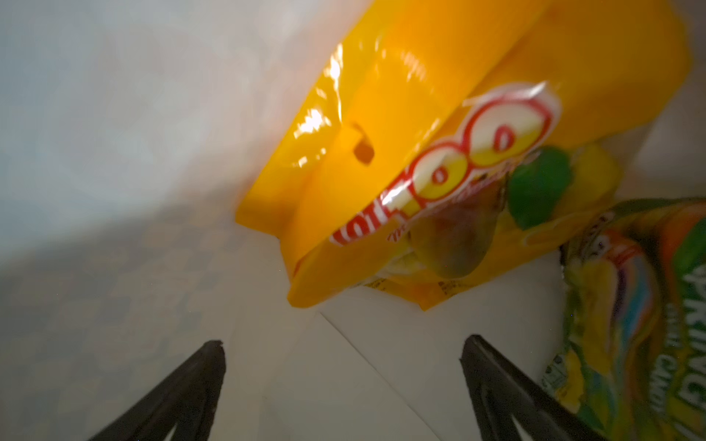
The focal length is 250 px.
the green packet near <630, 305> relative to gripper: 0.117 m to the right / 0.010 m up / 0.010 m forward
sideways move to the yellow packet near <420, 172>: 0.023 m to the right
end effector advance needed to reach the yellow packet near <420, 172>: 0.006 m
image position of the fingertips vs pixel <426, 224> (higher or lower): lower
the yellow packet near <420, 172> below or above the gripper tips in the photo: above
